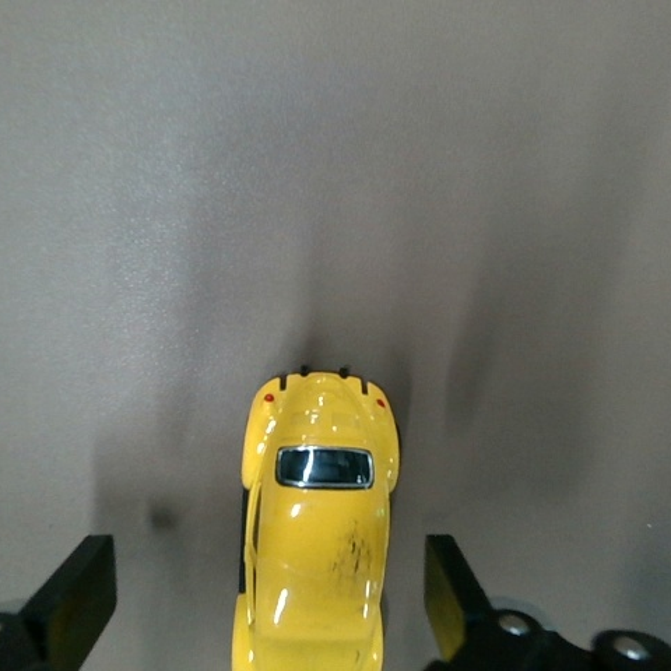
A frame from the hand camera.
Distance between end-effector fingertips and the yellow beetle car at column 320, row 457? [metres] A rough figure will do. The yellow beetle car at column 320, row 457 is 0.04 metres away.
